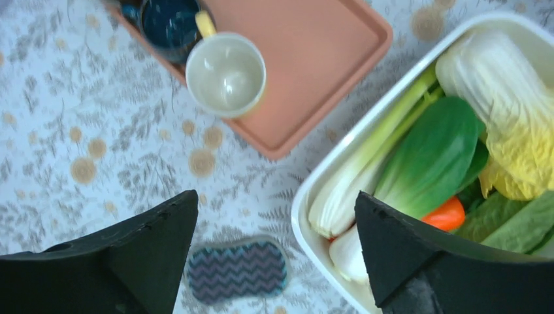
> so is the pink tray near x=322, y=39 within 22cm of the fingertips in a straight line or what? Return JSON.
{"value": false}
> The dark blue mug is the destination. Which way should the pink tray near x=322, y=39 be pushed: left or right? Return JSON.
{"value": "left"}
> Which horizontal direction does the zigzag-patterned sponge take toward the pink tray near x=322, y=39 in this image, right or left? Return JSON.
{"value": "right"}
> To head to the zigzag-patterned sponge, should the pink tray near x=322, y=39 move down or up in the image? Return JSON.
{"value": "down"}
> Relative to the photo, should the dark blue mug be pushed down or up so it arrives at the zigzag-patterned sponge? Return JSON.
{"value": "down"}
